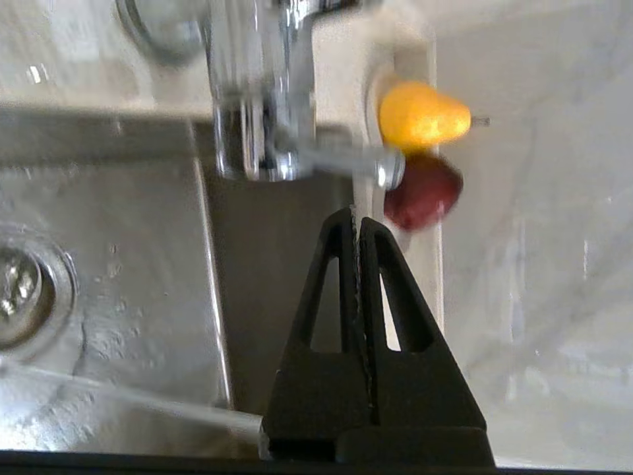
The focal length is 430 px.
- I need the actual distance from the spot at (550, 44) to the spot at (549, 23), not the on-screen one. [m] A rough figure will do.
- about 0.02 m
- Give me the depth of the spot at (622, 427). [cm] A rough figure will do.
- about 49 cm
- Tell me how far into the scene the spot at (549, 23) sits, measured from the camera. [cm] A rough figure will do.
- about 47 cm
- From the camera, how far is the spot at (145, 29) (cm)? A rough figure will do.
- about 21 cm
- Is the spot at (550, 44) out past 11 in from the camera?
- yep
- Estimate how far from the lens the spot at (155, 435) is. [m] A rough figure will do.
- about 0.48 m
